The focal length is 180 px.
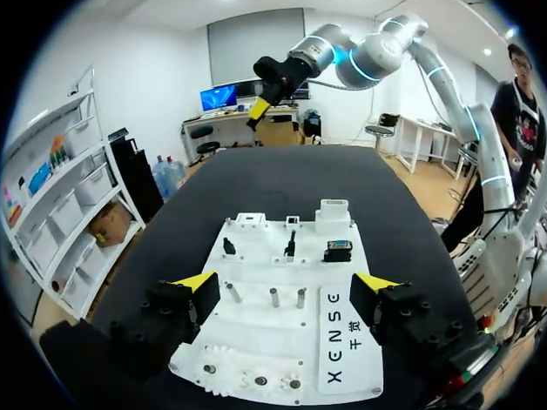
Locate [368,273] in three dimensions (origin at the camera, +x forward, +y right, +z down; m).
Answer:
(0.229, 0.138, 0.101)

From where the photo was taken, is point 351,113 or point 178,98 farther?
point 351,113

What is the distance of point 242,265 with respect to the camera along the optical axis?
0.27 m

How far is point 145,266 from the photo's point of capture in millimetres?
275

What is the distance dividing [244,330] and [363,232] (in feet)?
0.84

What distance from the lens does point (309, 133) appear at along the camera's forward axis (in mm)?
2610

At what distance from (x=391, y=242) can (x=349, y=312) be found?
16.2cm

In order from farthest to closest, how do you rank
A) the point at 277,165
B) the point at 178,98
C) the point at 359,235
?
the point at 178,98
the point at 277,165
the point at 359,235

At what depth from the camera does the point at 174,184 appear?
1.78 metres

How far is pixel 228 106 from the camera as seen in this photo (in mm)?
2682

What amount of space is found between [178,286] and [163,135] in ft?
8.58

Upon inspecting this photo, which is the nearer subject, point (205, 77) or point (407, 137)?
point (407, 137)

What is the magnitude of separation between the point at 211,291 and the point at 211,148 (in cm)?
217.4

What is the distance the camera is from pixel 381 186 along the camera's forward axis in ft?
1.42

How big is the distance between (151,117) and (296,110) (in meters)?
1.89

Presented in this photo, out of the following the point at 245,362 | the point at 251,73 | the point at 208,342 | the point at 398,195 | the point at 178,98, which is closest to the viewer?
the point at 245,362

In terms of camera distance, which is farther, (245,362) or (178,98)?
(178,98)

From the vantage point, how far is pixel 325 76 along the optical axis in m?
2.37

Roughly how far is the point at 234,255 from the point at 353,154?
577 millimetres

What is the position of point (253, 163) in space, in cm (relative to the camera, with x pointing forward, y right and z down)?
(62.7, -6.9, -14.5)

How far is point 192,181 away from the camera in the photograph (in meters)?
0.56

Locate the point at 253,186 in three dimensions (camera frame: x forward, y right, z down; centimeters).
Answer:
(48.7, -5.5, -4.9)

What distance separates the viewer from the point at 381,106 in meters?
2.30
